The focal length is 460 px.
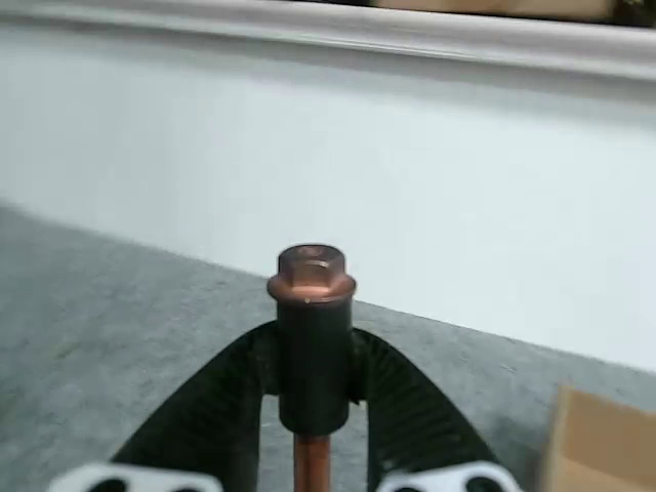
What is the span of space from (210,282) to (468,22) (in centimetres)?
32.5

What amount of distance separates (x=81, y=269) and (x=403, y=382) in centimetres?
43.8

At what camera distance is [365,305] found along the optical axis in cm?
45.4

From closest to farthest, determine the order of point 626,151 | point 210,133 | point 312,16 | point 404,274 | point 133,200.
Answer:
point 626,151, point 312,16, point 404,274, point 210,133, point 133,200

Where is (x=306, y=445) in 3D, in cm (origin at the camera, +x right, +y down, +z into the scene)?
(-0.9, 5.2, 12.2)

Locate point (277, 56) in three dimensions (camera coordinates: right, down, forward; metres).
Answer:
(-0.061, -0.185, 0.452)

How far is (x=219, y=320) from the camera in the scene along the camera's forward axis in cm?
39.6

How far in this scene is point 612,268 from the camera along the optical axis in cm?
39.2

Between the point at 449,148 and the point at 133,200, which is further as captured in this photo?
the point at 133,200

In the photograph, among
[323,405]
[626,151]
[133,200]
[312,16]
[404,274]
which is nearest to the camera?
[323,405]

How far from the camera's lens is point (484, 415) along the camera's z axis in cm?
31.9

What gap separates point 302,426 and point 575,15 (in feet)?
1.198

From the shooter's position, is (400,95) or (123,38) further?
(123,38)

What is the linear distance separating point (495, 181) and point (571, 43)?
119 millimetres

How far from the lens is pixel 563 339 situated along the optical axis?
422 millimetres

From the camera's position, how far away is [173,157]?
1.727 ft

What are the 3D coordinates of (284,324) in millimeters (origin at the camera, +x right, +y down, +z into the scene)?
(-14, 19, 114)

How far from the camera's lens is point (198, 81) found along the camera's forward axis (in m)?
0.491

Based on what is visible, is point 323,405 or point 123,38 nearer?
point 323,405

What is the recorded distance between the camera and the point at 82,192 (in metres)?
0.590

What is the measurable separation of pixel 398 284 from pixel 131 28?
0.403m

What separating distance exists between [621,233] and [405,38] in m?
0.239

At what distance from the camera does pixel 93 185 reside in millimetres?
580
